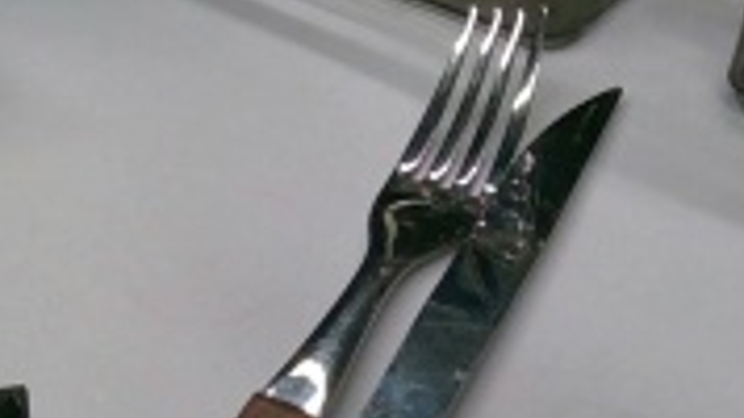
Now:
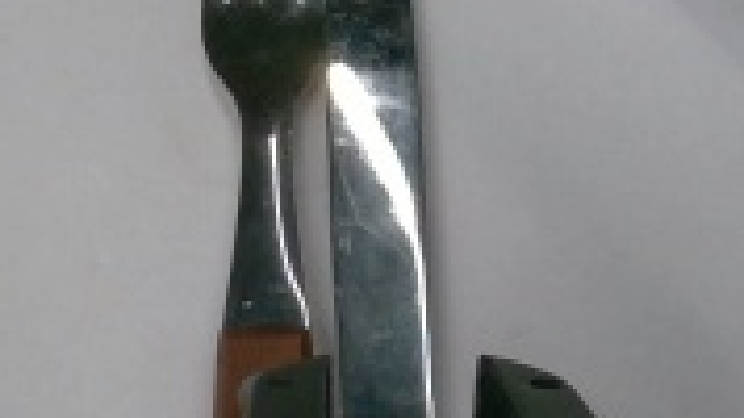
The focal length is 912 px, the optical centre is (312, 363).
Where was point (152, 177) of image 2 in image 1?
[128, 331]
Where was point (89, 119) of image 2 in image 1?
[67, 303]
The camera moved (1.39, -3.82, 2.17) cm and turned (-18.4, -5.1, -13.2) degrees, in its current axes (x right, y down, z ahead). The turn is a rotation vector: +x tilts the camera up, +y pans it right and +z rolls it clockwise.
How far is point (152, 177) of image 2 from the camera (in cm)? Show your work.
Match in image 1: (128, 331)
Lens distortion: small
With the camera's turn undone = (128, 331) rotated by (18.4, 5.1, 13.2) degrees = (249, -7)
Parallax in y = -7 − 177 = -184 px
Pixels from centre = -7 − 363 = -370 px
Depth = (focal length × move down − pixels from centre × move ahead) ÷ parallax = (912 × (-3.82) − (-370) × 2.17) ÷ (-184) = (-3483.84 − (-802.9)) ÷ (-184) = -2680.94 ÷ (-184) = 14.6 cm
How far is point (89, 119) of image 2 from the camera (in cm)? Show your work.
Match in image 1: (67, 303)
Lens distortion: small
With the camera's turn undone = (67, 303) rotated by (18.4, 5.1, 13.2) degrees = (192, -52)
Parallax in y = -52 − 119 = -171 px
Pixels from centre = -52 − 363 = -415 px
Depth = (focal length × move down − pixels from centre × move ahead) ÷ parallax = (912 × (-3.82) − (-415) × 2.17) ÷ (-171) = (-3483.84 − (-900.55)) ÷ (-171) = -2583.29 ÷ (-171) = 15.1 cm
